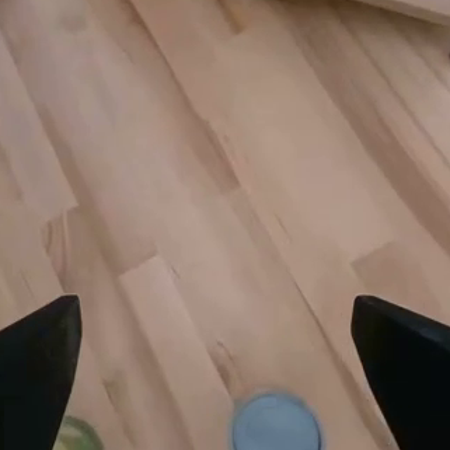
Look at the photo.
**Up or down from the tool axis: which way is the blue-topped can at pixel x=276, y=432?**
Down.

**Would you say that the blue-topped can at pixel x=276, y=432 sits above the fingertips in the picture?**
No.

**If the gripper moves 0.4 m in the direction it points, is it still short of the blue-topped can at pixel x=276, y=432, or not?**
No.

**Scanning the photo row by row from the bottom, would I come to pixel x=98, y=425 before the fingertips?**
Yes.

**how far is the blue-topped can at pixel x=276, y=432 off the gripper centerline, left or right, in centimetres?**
5.5 cm to the right.

